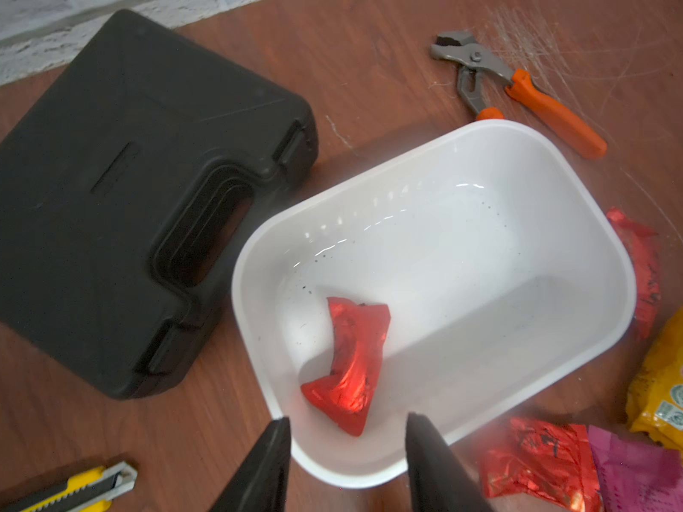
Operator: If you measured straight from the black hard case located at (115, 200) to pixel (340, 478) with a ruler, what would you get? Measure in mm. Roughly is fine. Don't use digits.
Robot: Two hundred twenty-six millimetres.
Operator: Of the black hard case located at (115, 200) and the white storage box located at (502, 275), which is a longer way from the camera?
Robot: The white storage box.
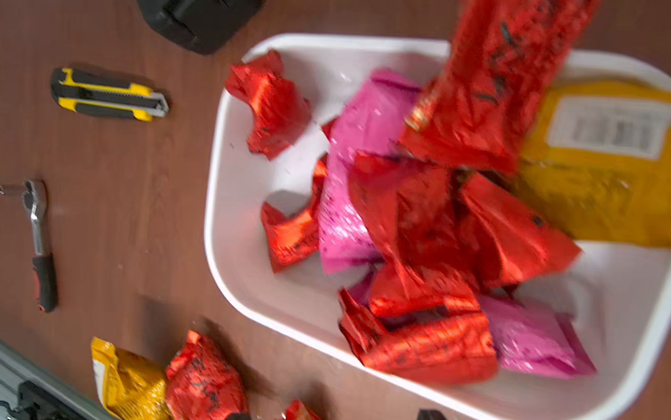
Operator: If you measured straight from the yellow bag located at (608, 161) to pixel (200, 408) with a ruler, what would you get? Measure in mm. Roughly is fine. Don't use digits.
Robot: Three hundred sixteen millimetres.
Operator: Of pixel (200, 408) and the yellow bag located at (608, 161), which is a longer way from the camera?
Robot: Pixel (200, 408).
